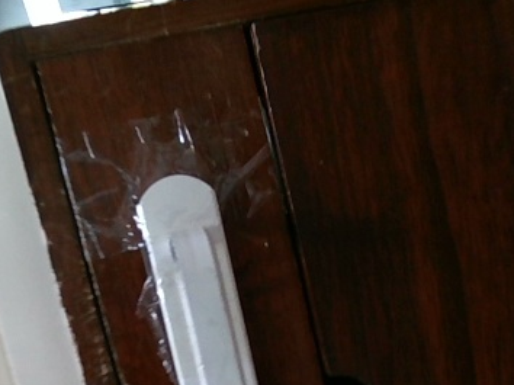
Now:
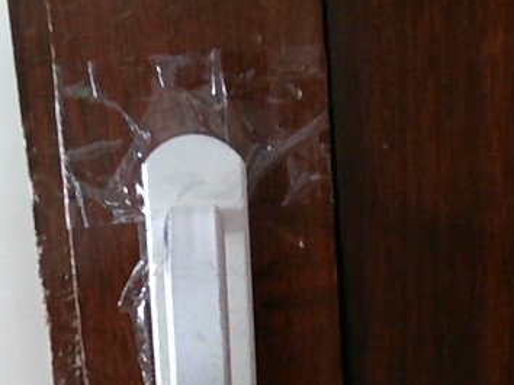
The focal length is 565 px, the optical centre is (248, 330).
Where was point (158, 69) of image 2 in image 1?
[137, 129]
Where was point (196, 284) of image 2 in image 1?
[201, 291]
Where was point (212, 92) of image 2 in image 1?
[181, 141]
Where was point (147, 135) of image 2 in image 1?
[137, 181]
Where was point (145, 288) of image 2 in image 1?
[155, 297]
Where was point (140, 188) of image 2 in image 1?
[138, 222]
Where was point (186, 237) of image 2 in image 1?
[187, 257]
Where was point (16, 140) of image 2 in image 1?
[24, 197]
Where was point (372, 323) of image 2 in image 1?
[333, 301]
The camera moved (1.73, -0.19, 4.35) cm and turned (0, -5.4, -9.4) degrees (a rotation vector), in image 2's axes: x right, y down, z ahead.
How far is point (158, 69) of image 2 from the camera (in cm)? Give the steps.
Same point in image 1: (137, 129)
Lens distortion: small
Corrected for the turn = (137, 129) rotated by (0, 5.4, 9.4) degrees = (225, 120)
Disparity in x = 225 − 158 = 67 px
Pixels from centre = 225 − 248 = -23 px
Depth = (focal length × move right − pixels from centre × move ahead) ÷ disparity = (565 × 1.73 − (-23) × 4.35) ÷ 67 = (977.45 − (-100.05)) ÷ 67 = 1077.5 ÷ 67 = 16.1 cm
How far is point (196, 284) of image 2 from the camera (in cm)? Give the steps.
Same point in image 1: (201, 291)
Lens distortion: small
Corrected for the turn = (201, 291) rotated by (0, 5.4, 9.4) degrees = (261, 288)
Disparity in x = 261 − 196 = 65 px
Pixels from centre = 261 − 248 = 13 px
Depth = (focal length × move right − pixels from centre × move ahead) ÷ disparity = (565 × 1.73 − 13 × 4.35) ÷ 65 = (977.45 − 56.55) ÷ 65 = 920.9 ÷ 65 = 14.2 cm
